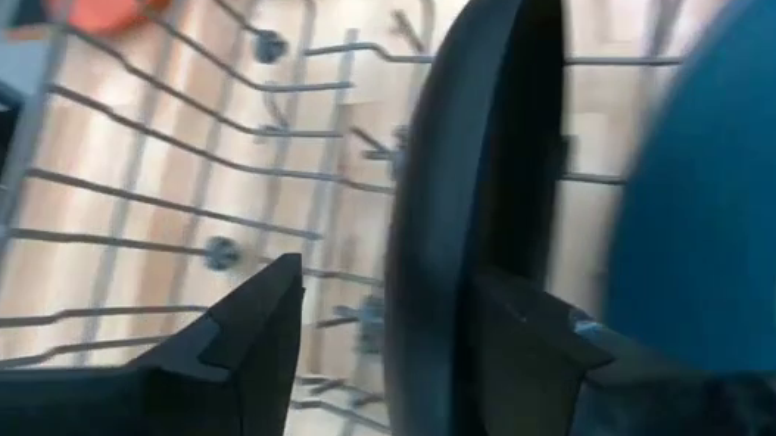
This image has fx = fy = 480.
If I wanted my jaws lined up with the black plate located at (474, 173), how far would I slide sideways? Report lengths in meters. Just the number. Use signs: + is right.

0.018

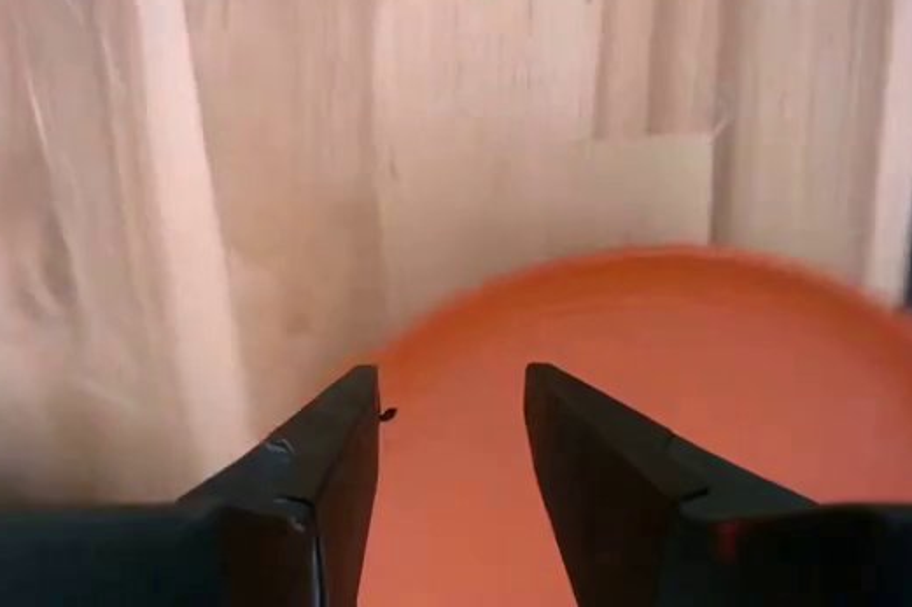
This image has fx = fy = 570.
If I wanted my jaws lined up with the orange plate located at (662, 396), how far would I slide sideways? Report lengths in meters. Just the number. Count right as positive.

0.062

